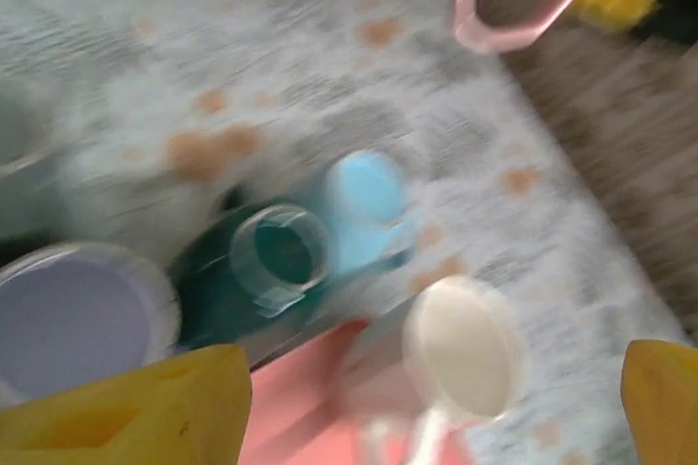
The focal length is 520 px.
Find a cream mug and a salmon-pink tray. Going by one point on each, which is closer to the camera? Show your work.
Cream mug: at (411, 371), depth ≈ 27.6 cm
Salmon-pink tray: at (298, 452), depth ≈ 32.1 cm
Comparison: 27.6 < 32.1
Closer: cream mug
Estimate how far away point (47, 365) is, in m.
0.202
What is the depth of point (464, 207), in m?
0.544
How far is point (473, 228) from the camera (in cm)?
53.5
